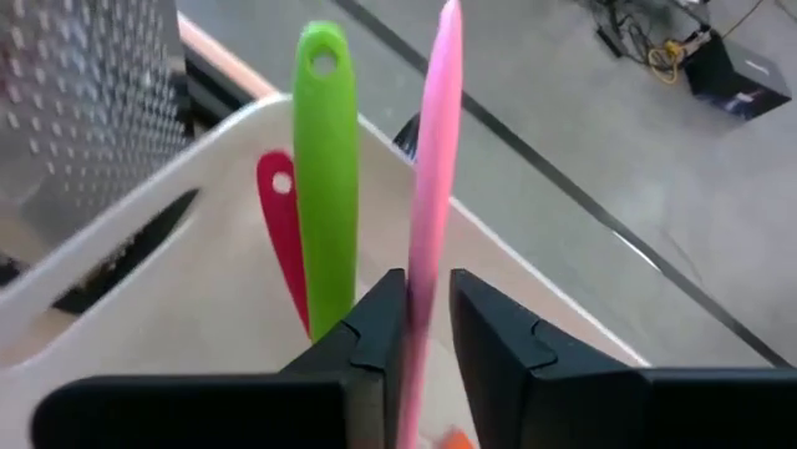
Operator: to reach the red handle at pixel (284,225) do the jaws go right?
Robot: No.
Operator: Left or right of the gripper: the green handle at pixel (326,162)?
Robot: left
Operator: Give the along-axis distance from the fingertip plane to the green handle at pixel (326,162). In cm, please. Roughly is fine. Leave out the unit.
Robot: 1
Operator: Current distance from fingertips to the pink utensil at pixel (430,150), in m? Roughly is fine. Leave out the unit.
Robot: 0.04
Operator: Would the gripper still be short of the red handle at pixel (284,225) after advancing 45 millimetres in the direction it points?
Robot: No.
